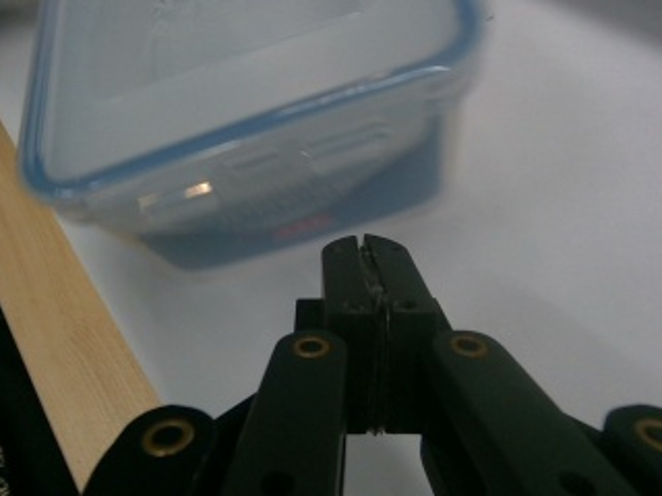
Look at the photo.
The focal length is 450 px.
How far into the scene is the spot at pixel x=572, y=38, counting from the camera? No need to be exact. 18 centimetres.
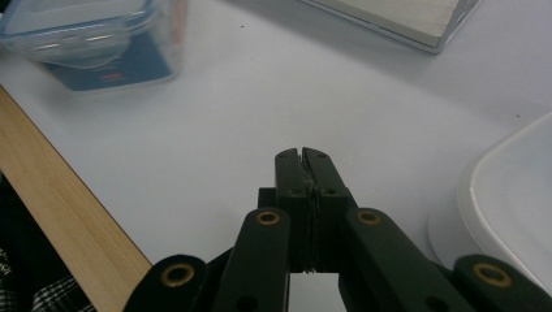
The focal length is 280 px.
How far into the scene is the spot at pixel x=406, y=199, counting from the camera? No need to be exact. 18 centimetres.
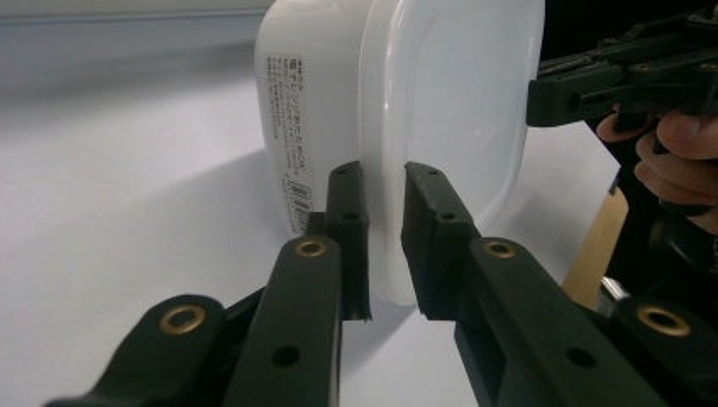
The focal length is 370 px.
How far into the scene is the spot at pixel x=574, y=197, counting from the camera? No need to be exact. 34 centimetres.
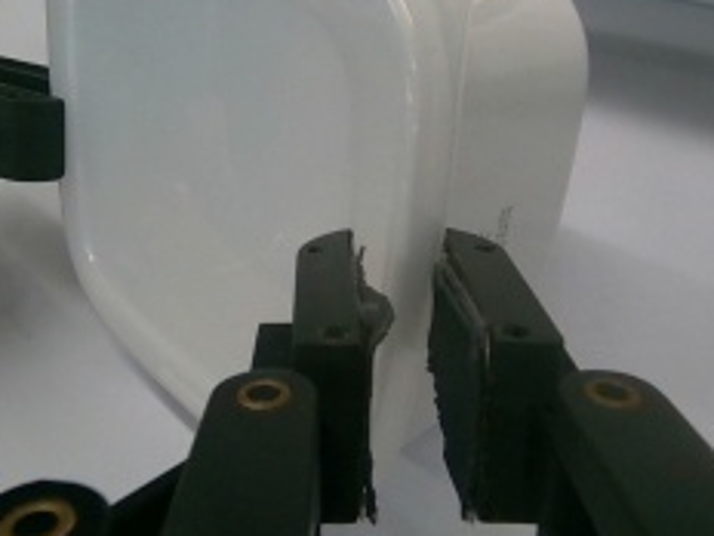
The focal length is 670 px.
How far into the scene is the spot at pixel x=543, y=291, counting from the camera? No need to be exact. 18 centimetres.
